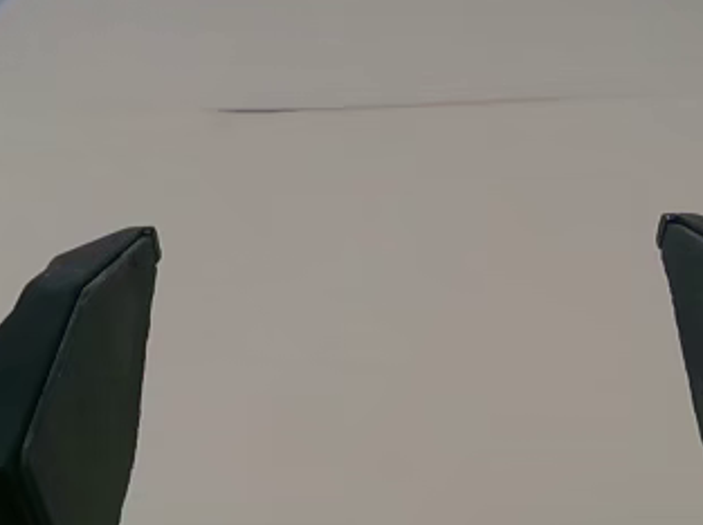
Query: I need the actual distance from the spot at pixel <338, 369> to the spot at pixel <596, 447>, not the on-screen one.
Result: 3.1 inches
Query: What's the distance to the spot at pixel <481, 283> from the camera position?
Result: 12.1 inches
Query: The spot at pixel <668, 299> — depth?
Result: 11.6 inches
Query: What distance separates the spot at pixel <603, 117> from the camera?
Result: 16.4 inches
